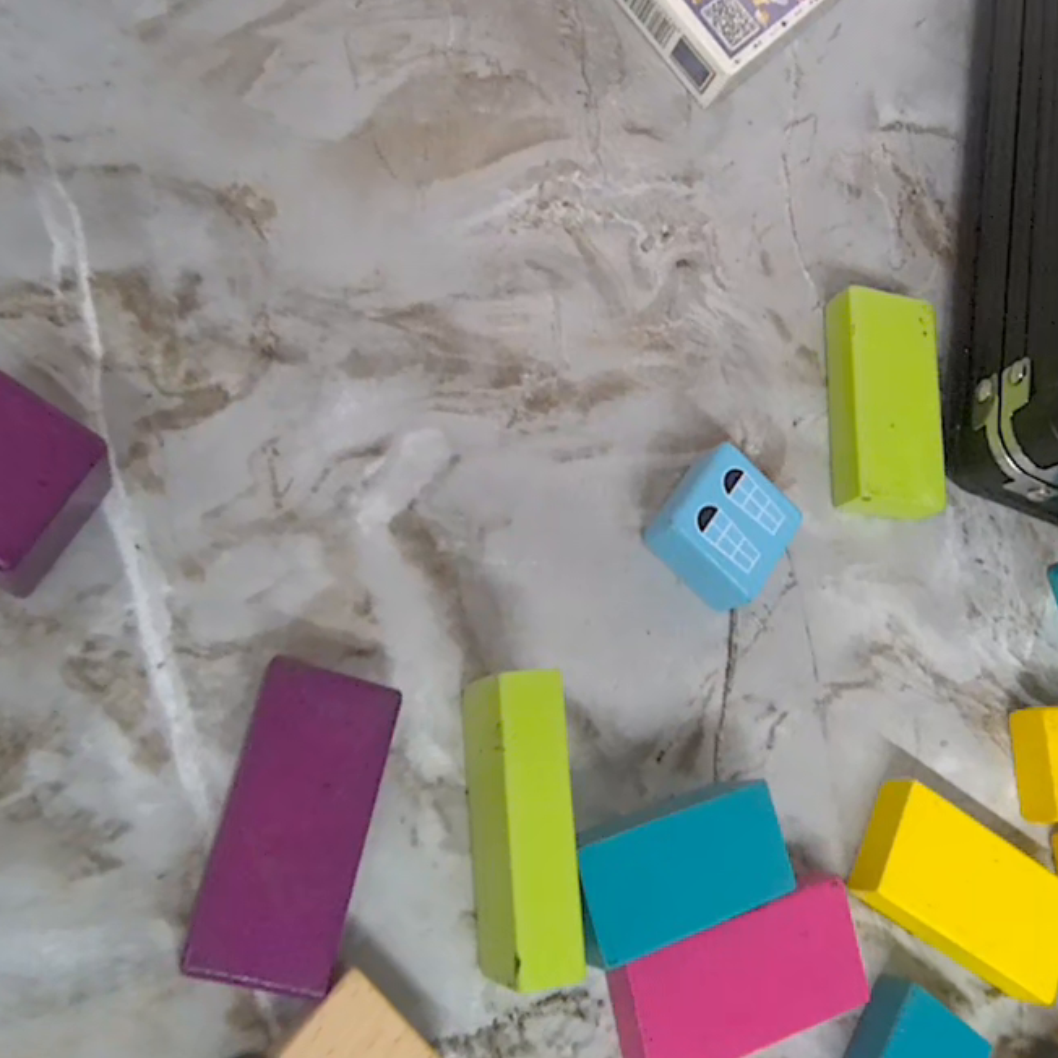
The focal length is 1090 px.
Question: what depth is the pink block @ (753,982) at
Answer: 0.254 metres

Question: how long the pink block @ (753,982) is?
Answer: 0.062 metres

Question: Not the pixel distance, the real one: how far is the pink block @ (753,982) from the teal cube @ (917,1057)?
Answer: 0.049 metres

